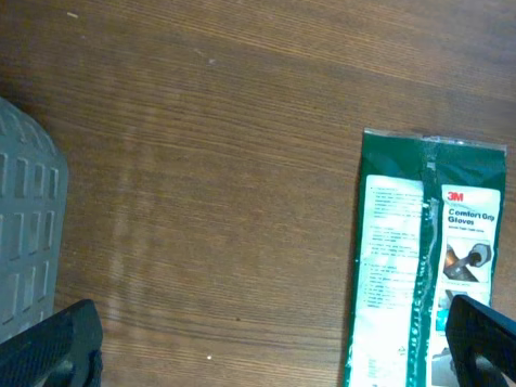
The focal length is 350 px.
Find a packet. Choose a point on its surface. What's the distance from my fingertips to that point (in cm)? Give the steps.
Where the fingertips would meet: pixel (272, 317), depth: about 9.5 cm
Packet: pixel (433, 179), depth: about 32.8 cm
Ahead = object depth - fingertip depth = 32.8 - 9.5 = 23.3 cm
Right of the fingertips: about 14.7 cm
Down from the fingertips: about -4.6 cm
Distance = sqrt(ahead^2 + right^2 + down^2) = sqrt(23.3^2 + 14.7^2 + (-4.6)^2) = 27.9 cm
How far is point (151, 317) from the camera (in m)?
0.308
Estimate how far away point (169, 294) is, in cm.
31.0
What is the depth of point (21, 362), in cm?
6.6
